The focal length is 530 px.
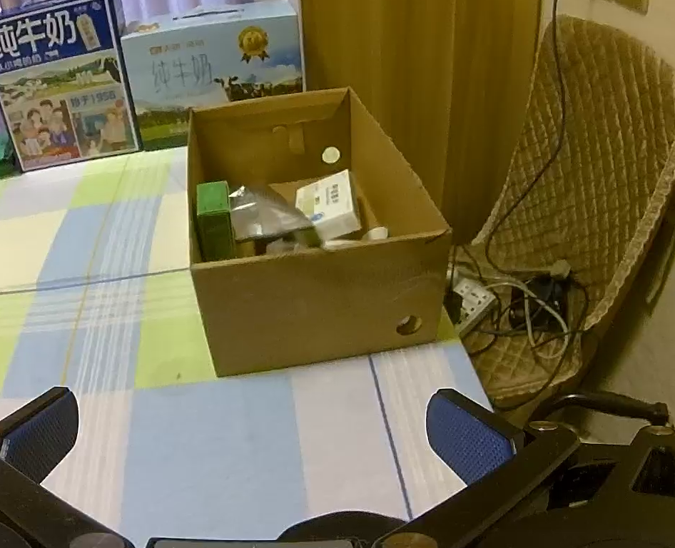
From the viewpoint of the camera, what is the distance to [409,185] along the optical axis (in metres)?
0.509

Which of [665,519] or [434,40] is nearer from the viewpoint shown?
[665,519]

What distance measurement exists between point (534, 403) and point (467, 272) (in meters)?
0.305

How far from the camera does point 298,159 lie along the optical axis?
72.1 centimetres

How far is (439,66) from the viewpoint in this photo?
0.999 metres

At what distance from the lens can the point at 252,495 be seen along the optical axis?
15.17 inches

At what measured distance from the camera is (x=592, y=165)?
32.71 inches

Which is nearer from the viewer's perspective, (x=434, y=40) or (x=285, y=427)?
(x=285, y=427)

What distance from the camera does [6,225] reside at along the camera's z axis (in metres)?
0.677

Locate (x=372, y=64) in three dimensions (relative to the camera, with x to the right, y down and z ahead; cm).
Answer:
(7.7, -39.7, 96.6)

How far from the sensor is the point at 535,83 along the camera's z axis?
0.948 metres

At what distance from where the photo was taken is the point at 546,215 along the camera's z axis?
984 millimetres

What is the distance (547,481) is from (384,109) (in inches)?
40.31

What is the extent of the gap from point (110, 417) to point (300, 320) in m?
0.193

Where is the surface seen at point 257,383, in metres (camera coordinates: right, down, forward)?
(-0.071, 0.099, 0.474)

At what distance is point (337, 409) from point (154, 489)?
168 mm

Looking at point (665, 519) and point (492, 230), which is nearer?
point (665, 519)

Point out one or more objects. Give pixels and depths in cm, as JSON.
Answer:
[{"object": "cardboard box", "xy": [312, 285], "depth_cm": 42.9}, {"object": "white packet", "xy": [330, 203], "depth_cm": 60.2}, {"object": "green carton", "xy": [213, 217], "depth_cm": 47.8}]
